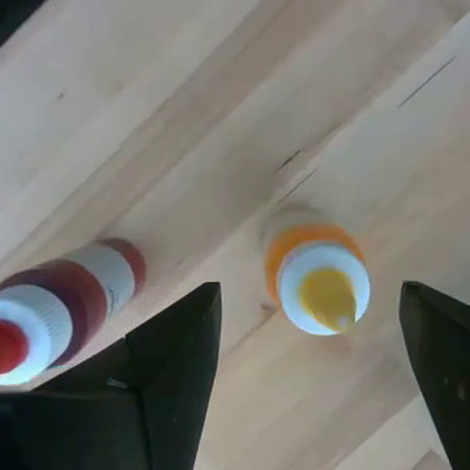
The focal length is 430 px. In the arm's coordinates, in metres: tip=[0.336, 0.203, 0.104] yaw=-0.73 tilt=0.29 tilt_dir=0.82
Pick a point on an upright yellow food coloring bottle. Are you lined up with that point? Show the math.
Upright yellow food coloring bottle: at (313, 282)
Going straight down, the gripper lands at: (315, 297)
Error right in the image ≈ -0.001 m
Error up in the image ≈ 0.004 m
Image right, in the arm's axes = (cos(yaw), sin(yaw)) = (cos(-0.73), sin(-0.73)) = (0.745, -0.667)
Image up, in the arm's axes = (-sin(yaw), cos(yaw)) = (0.667, 0.745)
Move = error right × image right + error up × image up = -0.001 × (0.745, -0.667) + 0.004 × (0.667, 0.745) = (0.002, 0.004) m
Target = tip + move = (0.336, 0.203) + (0.002, 0.004) = (0.338, 0.207) m
Distance to move = √(0.002² + 0.004²) = 0.004 m
Lined up (within 0.02 m)? 0.004 < 0.02, so yes
